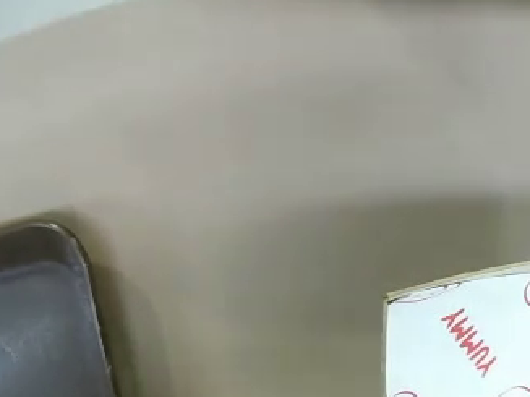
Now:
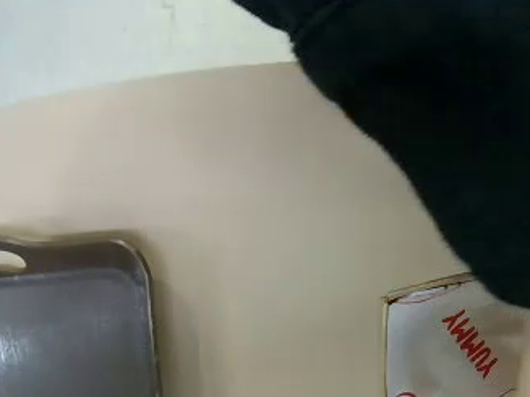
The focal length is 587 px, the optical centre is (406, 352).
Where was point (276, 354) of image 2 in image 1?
[264, 342]
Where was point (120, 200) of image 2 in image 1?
[47, 173]
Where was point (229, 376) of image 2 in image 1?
[208, 378]
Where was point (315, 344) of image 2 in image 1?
[313, 323]
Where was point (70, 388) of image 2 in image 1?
out of view
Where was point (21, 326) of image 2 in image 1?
out of view
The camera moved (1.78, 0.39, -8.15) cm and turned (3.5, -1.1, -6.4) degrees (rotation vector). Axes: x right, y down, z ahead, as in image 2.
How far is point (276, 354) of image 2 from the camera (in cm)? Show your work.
In image 1: (264, 342)
Lens distortion: small
Corrected for the turn = (264, 342) rotated by (-3.5, 1.1, 6.4) degrees = (276, 363)
Shift in y = 363 - 354 = 9 px, too small to triangulate
Estimated depth ~ 36.1 cm
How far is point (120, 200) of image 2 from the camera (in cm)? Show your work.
In image 1: (47, 173)
Lens distortion: too large to triangulate
Estimated depth ~ 33.5 cm
